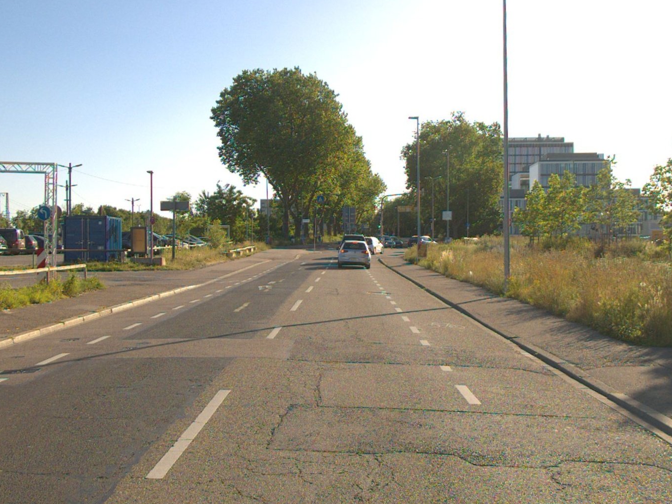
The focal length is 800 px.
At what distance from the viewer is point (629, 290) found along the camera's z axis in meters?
13.8

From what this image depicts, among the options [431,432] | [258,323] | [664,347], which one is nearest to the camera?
[431,432]

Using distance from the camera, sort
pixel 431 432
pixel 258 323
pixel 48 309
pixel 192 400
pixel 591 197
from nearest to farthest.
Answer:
1. pixel 431 432
2. pixel 192 400
3. pixel 258 323
4. pixel 48 309
5. pixel 591 197

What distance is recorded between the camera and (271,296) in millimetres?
19392

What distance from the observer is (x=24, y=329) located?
13.3 m

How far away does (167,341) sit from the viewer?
1154 cm

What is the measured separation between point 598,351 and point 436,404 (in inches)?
168

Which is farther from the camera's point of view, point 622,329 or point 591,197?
point 591,197

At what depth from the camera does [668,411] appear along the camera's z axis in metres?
7.24

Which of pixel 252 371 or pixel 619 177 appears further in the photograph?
pixel 619 177

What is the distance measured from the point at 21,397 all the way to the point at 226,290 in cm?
1437

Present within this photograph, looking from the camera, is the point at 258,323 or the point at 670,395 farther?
the point at 258,323

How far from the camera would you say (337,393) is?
25.8ft

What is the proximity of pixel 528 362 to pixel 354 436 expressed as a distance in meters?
4.61

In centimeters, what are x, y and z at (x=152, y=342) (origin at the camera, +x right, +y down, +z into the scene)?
(-263, 123, 1140)

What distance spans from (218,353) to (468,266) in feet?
66.1

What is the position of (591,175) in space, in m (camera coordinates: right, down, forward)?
(13.30, -3.80, 41.87)

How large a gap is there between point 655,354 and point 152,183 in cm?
3208

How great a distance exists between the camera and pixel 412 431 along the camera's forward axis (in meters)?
6.37

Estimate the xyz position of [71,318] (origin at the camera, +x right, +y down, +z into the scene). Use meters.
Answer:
(-5.13, 1.22, 15.46)

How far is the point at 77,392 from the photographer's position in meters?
7.80

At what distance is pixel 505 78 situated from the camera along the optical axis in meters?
22.3

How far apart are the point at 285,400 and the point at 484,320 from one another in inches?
343
